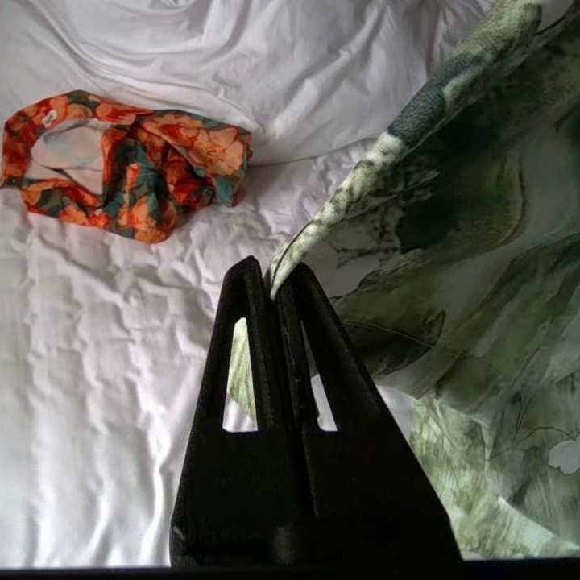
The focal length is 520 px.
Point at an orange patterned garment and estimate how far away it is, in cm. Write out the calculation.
Location: (113, 166)
Edges: (107, 229), (135, 107)
Apparent size = sqrt((135 - 107)**2 + (229 - 107)**2) = 125 px
Physical size ~ 20.8 cm
Depth = focal length * physical size / apparent size = 520 * 20.8 / 125 = 86.5 cm
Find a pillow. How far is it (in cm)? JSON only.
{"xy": [300, 69], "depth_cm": 81.6}
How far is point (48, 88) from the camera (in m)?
0.929
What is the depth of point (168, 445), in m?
0.587
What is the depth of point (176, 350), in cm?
67.2
